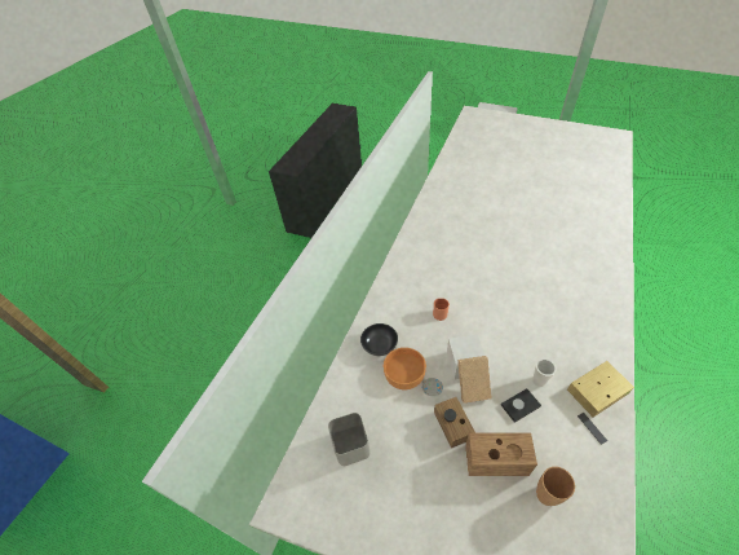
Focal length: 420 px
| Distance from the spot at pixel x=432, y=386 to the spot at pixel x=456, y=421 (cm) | 13 |
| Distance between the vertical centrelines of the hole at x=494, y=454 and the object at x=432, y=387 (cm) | 22 |
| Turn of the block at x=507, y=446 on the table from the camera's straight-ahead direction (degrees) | 83 |
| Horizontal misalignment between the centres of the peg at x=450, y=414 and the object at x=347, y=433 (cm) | 23 |
